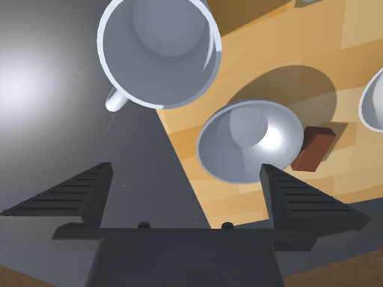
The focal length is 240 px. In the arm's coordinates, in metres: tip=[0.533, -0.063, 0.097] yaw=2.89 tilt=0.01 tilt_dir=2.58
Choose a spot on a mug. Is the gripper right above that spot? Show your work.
Mug: pixel (159, 51)
Where the gripper would land: (186, 81)
Offset right in the picture ~ -0.026 m
Offset up in the picture ~ 0.032 m
Picture right, in the arm's axes = (cos(yaw), sin(yaw)) = (cos(2.89), sin(2.89)) = (-0.969, 0.249)
Picture up, in the arm's axes = (-sin(yaw), cos(yaw)) = (-0.249, -0.969)
Move = offset right * picture right + offset up * picture up = -0.026 * (-0.969, 0.249) + 0.032 * (-0.249, -0.969) = (0.017, -0.037) m
New position = tip + move = (0.533, -0.063) + (0.017, -0.037) = (0.550, -0.100) m
Distance to move = sqrt(0.017**2 + (-0.037)**2) = 0.041 m
Lined up (within 0.02 m)? 0.041 >= 0.02, so no
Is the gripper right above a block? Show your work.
Block: pixel (313, 148)
Where the gripper would land: (186, 81)
Offset right in the picture ~ 0.149 m
Offset up in the picture ~ -0.073 m
Picture right, in the arm's axes = (cos(yaw), sin(yaw)) = (cos(2.89), sin(2.89)) = (-0.969, 0.249)
Picture up, in the arm's axes = (-sin(yaw), cos(yaw)) = (-0.249, -0.969)
Move = offset right * picture right + offset up * picture up = 0.149 * (-0.969, 0.249) + (-0.073) * (-0.249, -0.969) = (-0.126, 0.108) m
New position = tip + move = (0.533, -0.063) + (-0.126, 0.108) = (0.407, 0.045) m
Distance to move = sqrt((-0.126)**2 + 0.108**2) = 0.166 m
Lined up (within 0.02 m)? 0.166 >= 0.02, so no
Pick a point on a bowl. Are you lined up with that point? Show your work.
Bowl: pixel (248, 140)
Where the gripper would land: (186, 81)
Offset right in the picture ~ 0.074 m
Offset up in the picture ~ -0.071 m
Picture right, in the arm's axes = (cos(yaw), sin(yaw)) = (cos(2.89), sin(2.89)) = (-0.969, 0.249)
Picture up, in the arm's axes = (-sin(yaw), cos(yaw)) = (-0.249, -0.969)
Move = offset right * picture right + offset up * picture up = 0.074 * (-0.969, 0.249) + (-0.071) * (-0.249, -0.969) = (-0.054, 0.087) m
New position = tip + move = (0.533, -0.063) + (-0.054, 0.087) = (0.479, 0.024) m
Distance to move = sqrt((-0.054)**2 + 0.087**2) = 0.102 m
Lined up (within 0.02 m)? 0.102 >= 0.02, so no
